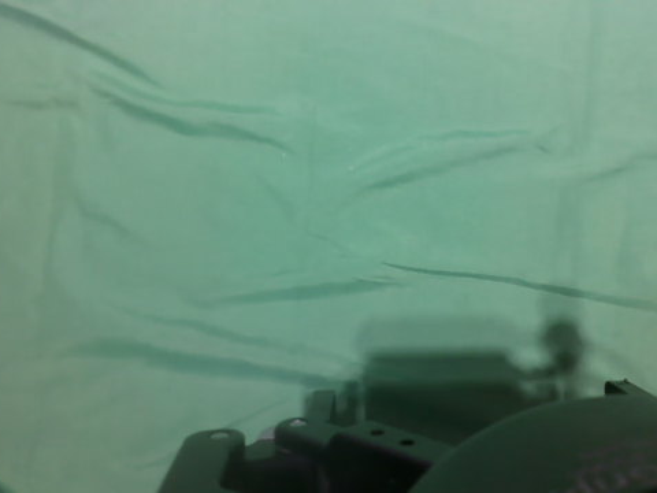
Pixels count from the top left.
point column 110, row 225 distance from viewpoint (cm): 43.2
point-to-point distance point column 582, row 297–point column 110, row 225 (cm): 32.5
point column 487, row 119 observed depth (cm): 41.5
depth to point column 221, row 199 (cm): 42.7
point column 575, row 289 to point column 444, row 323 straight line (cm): 9.2
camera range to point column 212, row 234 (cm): 42.8
